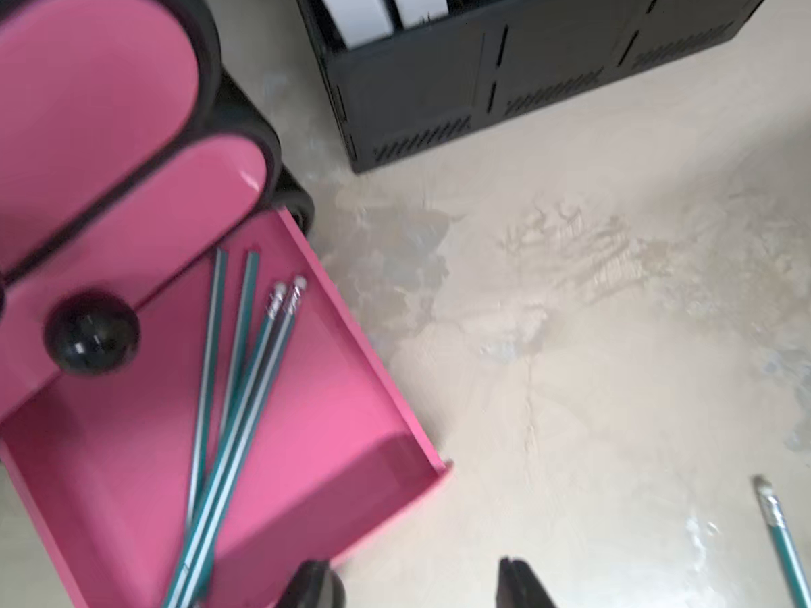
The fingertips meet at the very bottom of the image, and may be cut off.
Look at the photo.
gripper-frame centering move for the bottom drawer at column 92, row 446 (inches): left 6.7; down 2.7
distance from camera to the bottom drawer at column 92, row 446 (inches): 9.3
